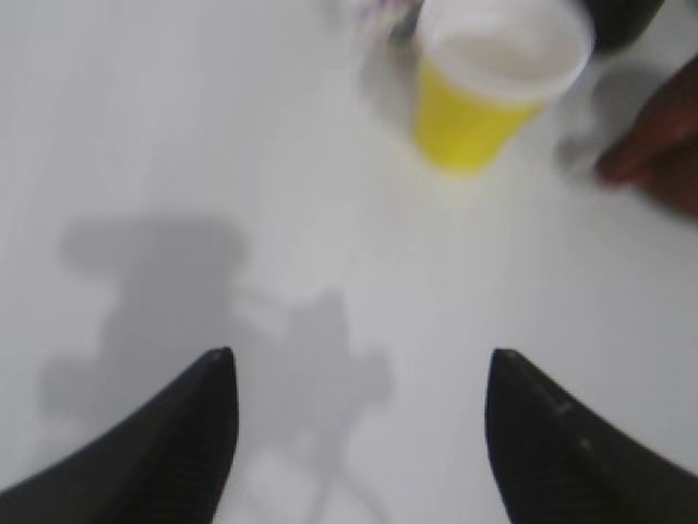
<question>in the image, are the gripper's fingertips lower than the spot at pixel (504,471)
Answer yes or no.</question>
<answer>No.</answer>
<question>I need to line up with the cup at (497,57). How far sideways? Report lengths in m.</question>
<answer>Right by 0.064 metres.</answer>
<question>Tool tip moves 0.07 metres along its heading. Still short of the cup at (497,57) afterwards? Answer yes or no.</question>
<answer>Yes.</answer>
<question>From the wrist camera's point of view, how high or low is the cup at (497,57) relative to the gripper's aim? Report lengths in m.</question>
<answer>Up by 0.067 metres.</answer>
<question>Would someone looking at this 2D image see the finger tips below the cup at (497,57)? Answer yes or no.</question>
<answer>Yes.</answer>
